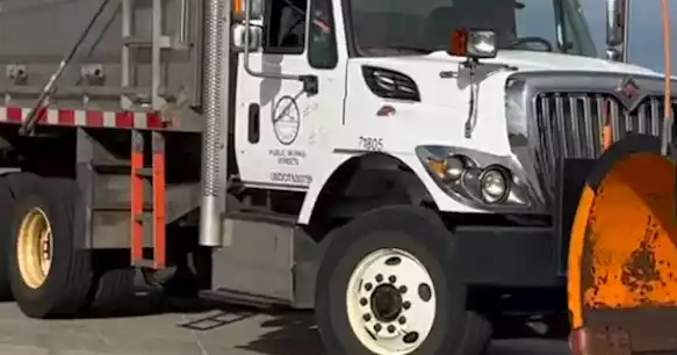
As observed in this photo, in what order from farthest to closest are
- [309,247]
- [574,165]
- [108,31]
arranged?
[108,31]
[309,247]
[574,165]

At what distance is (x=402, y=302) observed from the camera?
30.1 ft

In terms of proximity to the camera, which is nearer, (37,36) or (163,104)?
(163,104)

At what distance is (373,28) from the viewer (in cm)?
982

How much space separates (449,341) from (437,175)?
0.92m

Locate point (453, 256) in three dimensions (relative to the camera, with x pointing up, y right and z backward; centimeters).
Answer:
(-43, 62, -876)

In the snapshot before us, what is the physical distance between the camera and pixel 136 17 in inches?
457

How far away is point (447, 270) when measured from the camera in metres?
8.84

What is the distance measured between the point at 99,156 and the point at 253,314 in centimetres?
195

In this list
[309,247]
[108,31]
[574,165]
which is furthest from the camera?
[108,31]

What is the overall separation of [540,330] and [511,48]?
1.78 metres

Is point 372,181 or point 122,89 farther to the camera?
point 122,89

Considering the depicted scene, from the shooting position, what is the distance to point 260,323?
12.7 m

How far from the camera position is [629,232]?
8.12m

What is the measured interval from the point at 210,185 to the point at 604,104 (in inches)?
116

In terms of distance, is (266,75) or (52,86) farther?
(52,86)

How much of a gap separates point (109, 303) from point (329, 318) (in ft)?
12.7

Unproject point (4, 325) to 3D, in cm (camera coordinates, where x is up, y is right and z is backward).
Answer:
(-113, -254, -1254)

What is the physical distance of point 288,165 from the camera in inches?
398

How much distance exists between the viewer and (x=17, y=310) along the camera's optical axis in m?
13.5

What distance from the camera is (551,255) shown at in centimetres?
847

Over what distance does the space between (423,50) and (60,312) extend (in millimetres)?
4364

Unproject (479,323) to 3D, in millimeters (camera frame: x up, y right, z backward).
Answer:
(-808, 779, -8927)
